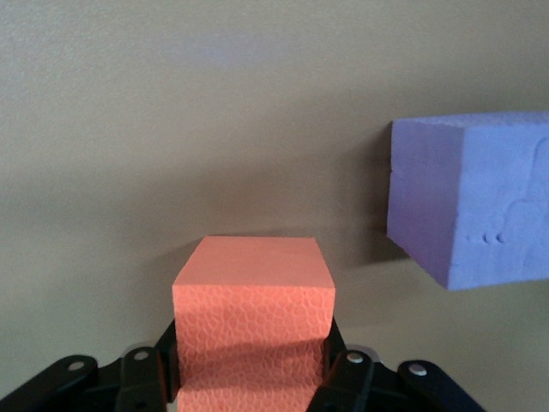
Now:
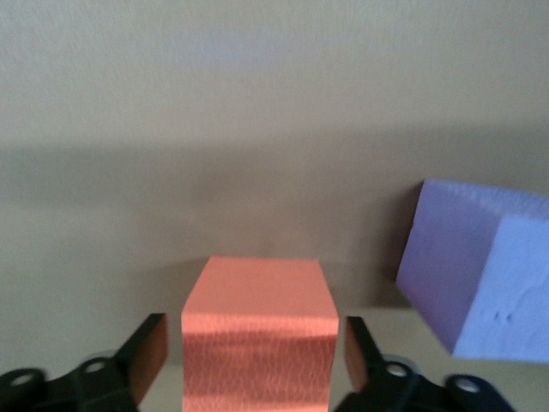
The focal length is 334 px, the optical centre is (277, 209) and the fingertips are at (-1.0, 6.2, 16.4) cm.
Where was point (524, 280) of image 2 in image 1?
[505, 193]
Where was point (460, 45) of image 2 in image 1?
out of view
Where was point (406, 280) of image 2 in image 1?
[395, 227]
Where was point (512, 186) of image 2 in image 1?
[486, 110]
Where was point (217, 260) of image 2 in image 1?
[210, 239]
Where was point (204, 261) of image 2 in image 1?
[198, 241]
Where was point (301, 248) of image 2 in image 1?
[288, 218]
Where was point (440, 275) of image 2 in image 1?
[422, 210]
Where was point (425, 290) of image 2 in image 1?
[413, 231]
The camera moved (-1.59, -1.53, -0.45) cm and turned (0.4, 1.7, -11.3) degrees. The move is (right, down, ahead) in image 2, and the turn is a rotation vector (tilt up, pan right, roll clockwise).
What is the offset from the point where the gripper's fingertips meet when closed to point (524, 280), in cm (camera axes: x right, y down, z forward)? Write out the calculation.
Same point in image 1: (505, 193)
Lens distortion: small
With the camera's turn undone = (505, 193) rotated by (-0.4, -1.7, 11.3) degrees = (489, 239)
Shift in y = 239 − 280 = -41 px
Pixels from centre = 239 − 209 = 30 px
Depth = (focal length × move down − pixels from centre × move ahead) ÷ shift = (334 × (-1.53) − 30 × (-0.45)) ÷ (-41) = (-511.02 − (-13.5)) ÷ (-41) = -497.52 ÷ (-41) = 12.1 cm
Right of the camera ≈ 9.1 cm
Down from the camera ≈ 2.6 cm
Offset = (right, down, depth) − fingertips = (9.1, 2.6, 12.1) − (-1.0, 6.2, 16.4) = (10.1, -3.6, -4.3) cm
Between the fingers? no
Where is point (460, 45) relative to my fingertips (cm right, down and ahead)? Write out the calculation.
Same point in image 1: out of view, so can't triangulate
Depth ≈ 14.4 cm
Right of the camera ≈ 8.0 cm
Down from the camera ≈ -7.2 cm
Offset = (right, down, depth) − fingertips = (8.0, -7.2, 14.4) − (-1.0, 6.2, 16.4) = (9.0, -13.4, -2.0) cm
Between the fingers? no
